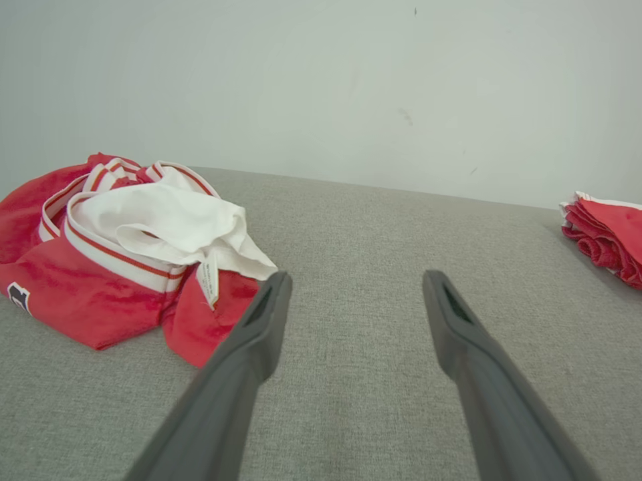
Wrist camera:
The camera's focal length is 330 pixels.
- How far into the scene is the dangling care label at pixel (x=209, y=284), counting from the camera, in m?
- 0.184 m
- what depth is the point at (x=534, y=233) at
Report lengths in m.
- 0.372 m
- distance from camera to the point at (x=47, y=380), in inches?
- 7.5 in
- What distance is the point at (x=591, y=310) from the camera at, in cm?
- 26.2 cm
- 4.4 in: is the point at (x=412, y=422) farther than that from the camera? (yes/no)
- yes
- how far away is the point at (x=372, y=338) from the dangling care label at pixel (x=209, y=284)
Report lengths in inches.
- 4.4 in
